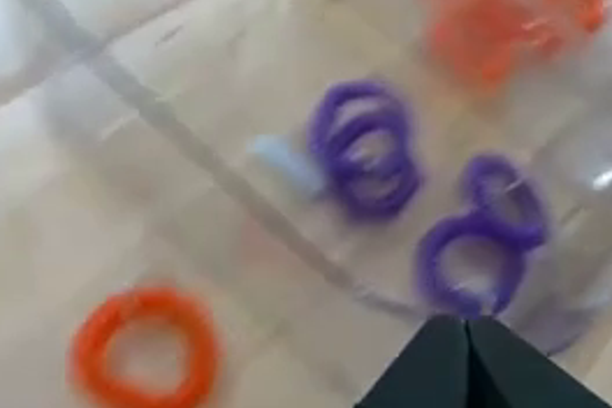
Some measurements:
Moving the orange keychain located at 149,302 the least distance sideways to touch a side border, which border, right or left, would it touch?
[A] right
[B] left

B

After flipping this image so left swaps with right, is the orange keychain located at 149,302 on the right or left?
[A] left
[B] right

B

